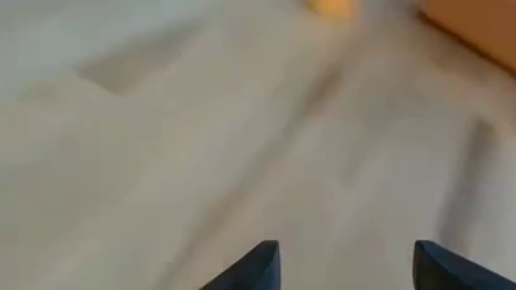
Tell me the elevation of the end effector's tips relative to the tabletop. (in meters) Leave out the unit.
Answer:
0.067
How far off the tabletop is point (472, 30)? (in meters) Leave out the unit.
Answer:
0.017
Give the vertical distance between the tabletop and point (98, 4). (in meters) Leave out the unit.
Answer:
0.000
